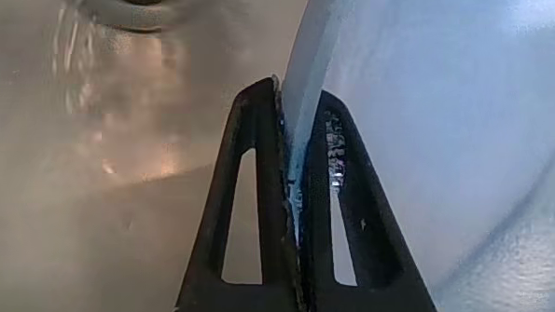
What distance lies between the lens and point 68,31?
345 mm

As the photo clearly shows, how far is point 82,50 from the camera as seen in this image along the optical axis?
1.147 ft

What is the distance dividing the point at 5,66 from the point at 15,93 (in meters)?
0.016

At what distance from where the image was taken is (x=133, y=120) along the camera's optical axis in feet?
1.212

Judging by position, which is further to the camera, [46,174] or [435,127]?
[46,174]

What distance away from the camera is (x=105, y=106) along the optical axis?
361 mm

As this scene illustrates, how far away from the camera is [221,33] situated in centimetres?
38.5

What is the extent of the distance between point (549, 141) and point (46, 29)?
0.882 feet

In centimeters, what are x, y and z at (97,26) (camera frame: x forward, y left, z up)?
(35.1, 10.7, 7.8)

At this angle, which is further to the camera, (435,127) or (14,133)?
(14,133)

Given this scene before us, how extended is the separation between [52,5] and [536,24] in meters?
0.263

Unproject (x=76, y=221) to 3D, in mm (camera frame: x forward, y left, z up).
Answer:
(365, 124, -40)

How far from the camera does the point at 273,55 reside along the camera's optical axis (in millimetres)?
403

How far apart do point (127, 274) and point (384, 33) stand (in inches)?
10.98

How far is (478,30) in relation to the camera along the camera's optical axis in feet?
0.567

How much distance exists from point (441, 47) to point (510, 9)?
0.079ft

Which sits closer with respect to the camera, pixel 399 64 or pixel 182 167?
pixel 399 64

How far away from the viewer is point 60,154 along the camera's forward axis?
0.354 m

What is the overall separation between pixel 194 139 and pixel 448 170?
0.738ft

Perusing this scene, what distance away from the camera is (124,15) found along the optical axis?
357mm

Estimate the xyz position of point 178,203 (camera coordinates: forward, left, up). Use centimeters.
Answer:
(39.0, 6.4, -3.0)
